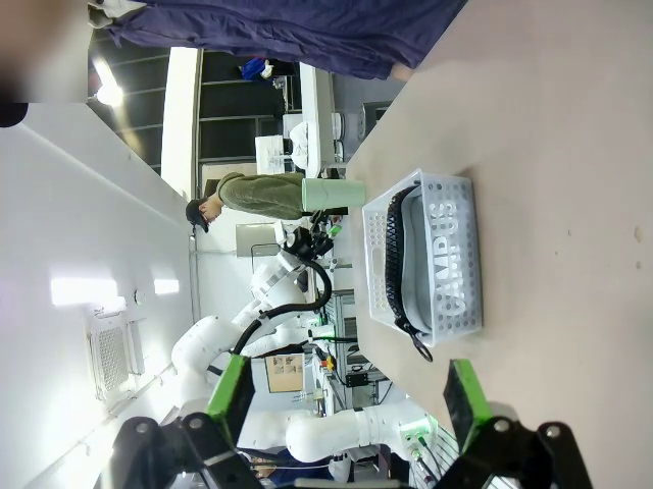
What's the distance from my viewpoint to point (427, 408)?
607 mm
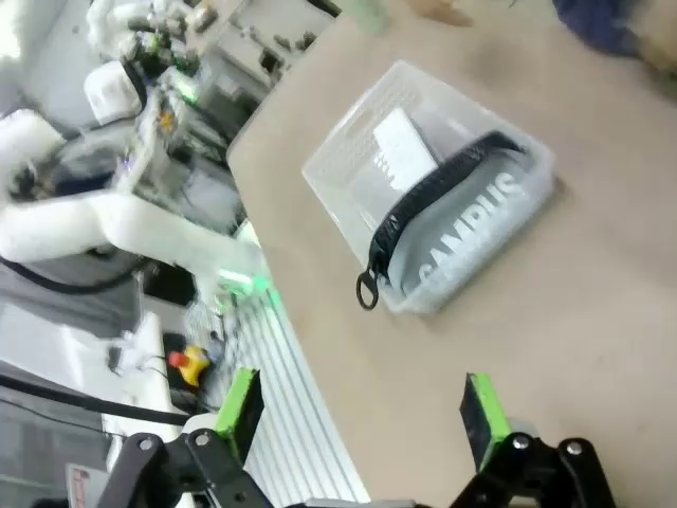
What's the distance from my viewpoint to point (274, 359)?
795 mm
